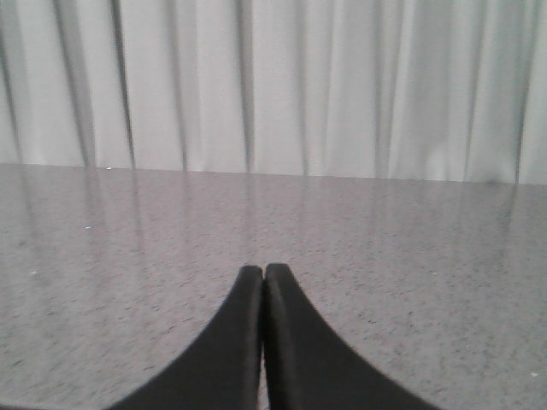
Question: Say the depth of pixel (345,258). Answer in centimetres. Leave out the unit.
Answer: 47.2

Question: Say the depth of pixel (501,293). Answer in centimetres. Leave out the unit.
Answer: 39.8

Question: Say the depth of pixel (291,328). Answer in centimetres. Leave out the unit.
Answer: 8.3

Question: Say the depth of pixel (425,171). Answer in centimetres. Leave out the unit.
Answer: 81.4

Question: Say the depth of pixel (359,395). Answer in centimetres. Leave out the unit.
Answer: 6.1

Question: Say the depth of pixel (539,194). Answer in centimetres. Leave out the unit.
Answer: 72.0

